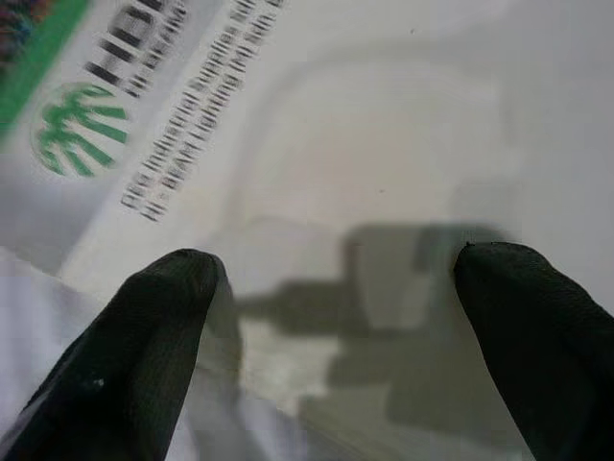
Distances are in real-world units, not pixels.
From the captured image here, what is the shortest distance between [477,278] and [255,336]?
58 millimetres

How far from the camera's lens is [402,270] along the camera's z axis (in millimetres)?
103

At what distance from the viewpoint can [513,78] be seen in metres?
0.11

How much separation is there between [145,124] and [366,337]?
0.08 m

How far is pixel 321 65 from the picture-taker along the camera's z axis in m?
0.11

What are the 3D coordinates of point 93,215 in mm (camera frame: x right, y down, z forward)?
(-61, -4, 107)

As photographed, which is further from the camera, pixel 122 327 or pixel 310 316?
pixel 310 316

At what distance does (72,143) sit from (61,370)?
73 millimetres

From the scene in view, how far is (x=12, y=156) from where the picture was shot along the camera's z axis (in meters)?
0.11

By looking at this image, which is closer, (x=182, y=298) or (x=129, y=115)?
(x=182, y=298)

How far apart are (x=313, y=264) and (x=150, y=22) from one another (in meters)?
0.08

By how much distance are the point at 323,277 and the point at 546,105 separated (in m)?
0.08

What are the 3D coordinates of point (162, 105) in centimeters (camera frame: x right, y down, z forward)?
(-4.2, -3.5, 10.8)

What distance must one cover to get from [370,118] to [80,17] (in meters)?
0.09

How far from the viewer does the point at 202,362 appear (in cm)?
10.5

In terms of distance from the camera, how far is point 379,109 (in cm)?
10.8

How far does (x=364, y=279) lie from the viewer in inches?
4.08

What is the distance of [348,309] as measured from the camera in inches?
4.05

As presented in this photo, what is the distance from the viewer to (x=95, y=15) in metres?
0.11

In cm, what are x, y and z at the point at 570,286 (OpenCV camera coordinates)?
(4.7, 1.0, 6.9)

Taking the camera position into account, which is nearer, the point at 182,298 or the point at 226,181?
the point at 182,298
